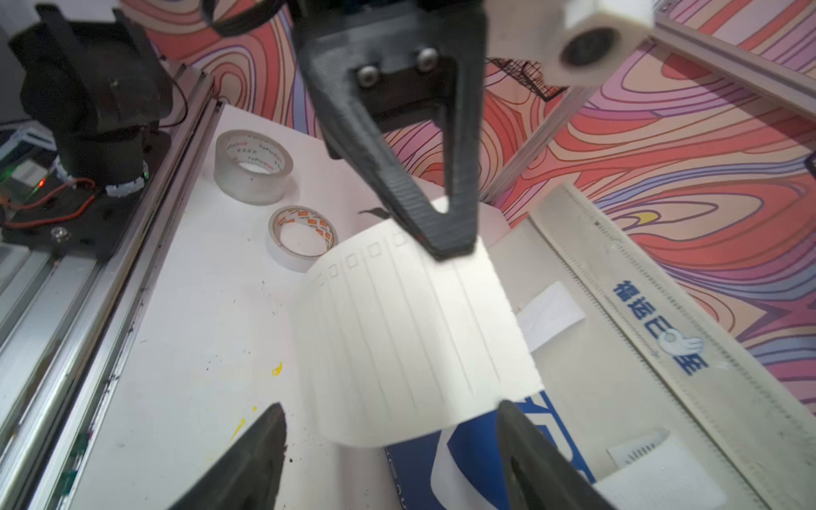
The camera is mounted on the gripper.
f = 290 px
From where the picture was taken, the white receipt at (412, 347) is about 0.10 m away.
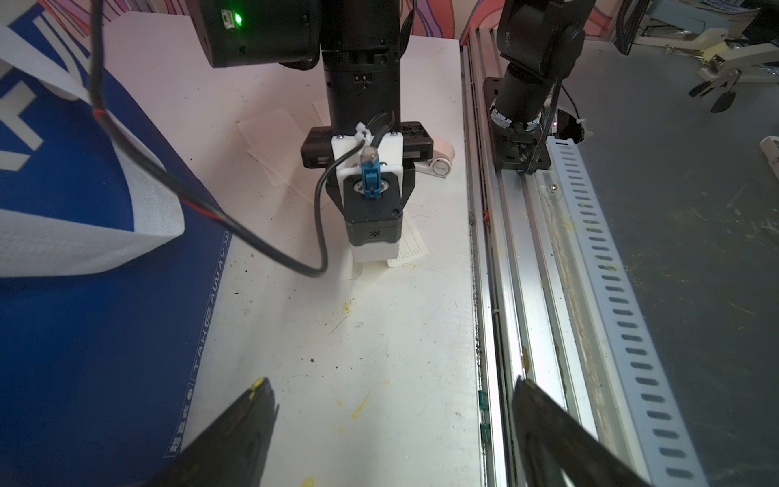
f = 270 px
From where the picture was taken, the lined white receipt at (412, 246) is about 0.29 m away.
